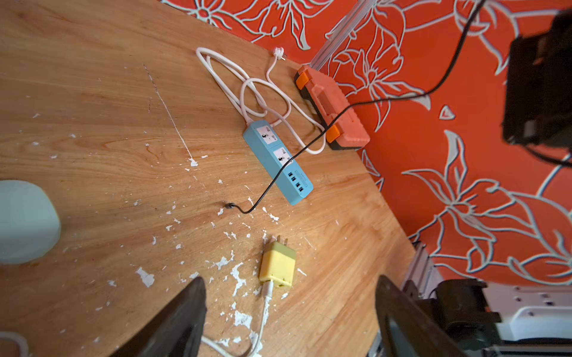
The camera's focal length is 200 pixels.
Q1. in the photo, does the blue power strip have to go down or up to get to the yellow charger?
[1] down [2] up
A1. 1

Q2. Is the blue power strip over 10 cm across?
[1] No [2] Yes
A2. 1

